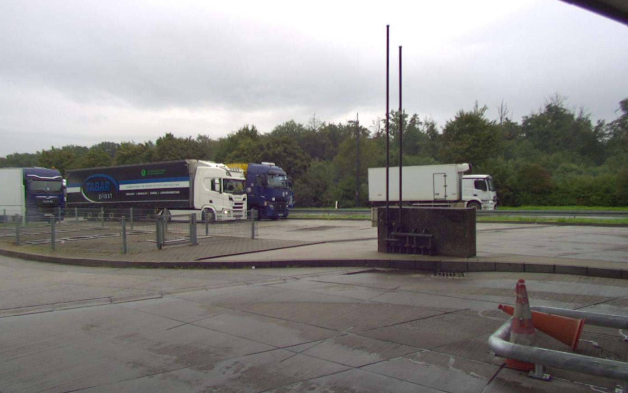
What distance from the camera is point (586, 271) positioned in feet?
27.5

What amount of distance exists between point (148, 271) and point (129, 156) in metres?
56.7

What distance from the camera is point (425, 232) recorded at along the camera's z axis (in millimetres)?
10168

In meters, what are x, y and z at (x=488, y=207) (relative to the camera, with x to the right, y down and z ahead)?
(13.32, 0.80, 35.13)

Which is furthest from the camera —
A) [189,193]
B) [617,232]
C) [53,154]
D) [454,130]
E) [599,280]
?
[53,154]

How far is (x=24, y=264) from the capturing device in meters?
10.6

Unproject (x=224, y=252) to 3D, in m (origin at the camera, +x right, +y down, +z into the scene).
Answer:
(-2.30, 1.37, 11.29)

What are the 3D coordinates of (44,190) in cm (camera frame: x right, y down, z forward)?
(-1785, -40, 2876)

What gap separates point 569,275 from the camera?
8409 millimetres

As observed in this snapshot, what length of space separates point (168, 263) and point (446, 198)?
30.1 meters

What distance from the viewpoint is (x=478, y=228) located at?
400 inches

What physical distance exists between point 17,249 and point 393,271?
1100cm

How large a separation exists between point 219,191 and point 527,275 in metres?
21.8

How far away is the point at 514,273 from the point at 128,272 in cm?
775

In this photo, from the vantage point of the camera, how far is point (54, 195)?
95.5ft

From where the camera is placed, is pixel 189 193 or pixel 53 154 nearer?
pixel 189 193

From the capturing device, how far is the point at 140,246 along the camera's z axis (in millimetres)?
12592

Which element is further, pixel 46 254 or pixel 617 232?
pixel 617 232

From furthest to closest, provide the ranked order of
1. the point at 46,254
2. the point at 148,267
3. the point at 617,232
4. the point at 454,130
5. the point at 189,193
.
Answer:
the point at 454,130 → the point at 189,193 → the point at 617,232 → the point at 46,254 → the point at 148,267

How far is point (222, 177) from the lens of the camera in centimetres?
2789

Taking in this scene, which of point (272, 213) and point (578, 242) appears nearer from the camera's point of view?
point (578, 242)

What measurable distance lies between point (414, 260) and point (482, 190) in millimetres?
27945

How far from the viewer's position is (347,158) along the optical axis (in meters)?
51.0
